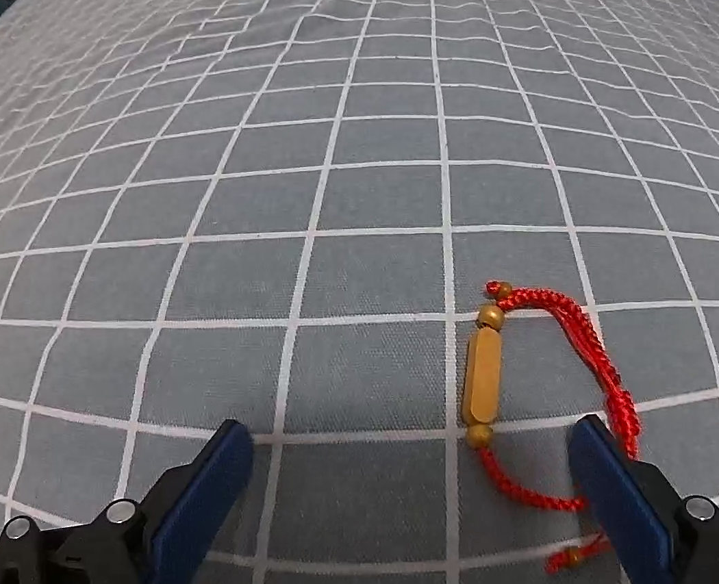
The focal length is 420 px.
Between point 242,40 and point 507,173, the nearer to the camera turns out to be point 507,173.
When point 540,474 and point 456,152 are compared by distance to the camera, the closer is point 540,474.
Looking through the camera, point 261,324 is about 5.2 in away.
